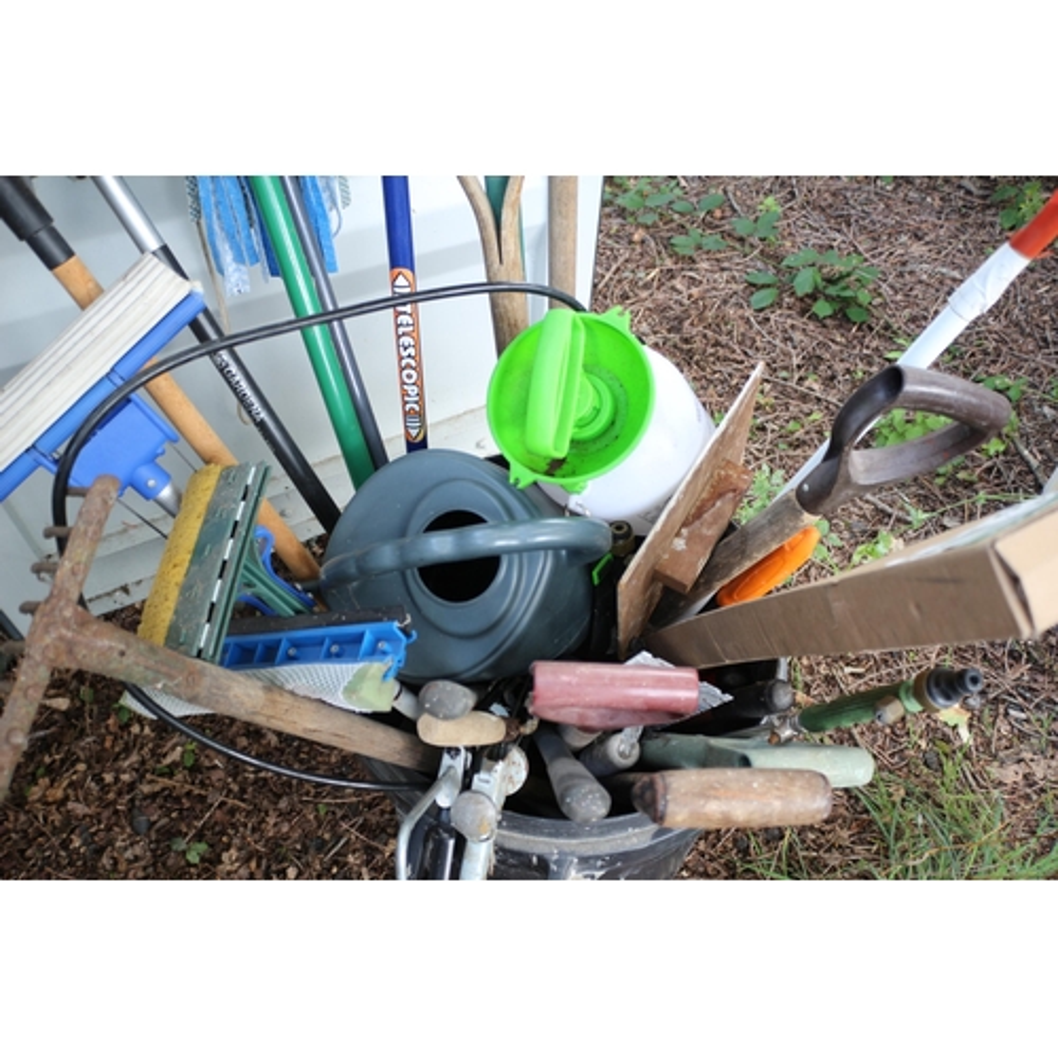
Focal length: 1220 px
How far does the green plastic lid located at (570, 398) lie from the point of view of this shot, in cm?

99.0 centimetres.

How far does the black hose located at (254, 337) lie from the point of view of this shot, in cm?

96.0 centimetres.

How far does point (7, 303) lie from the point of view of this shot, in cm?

109.9 centimetres.

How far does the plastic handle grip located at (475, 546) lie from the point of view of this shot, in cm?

91.7 centimetres.

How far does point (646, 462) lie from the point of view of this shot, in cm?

106.5 centimetres.

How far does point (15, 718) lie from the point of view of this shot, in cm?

69.5 centimetres.

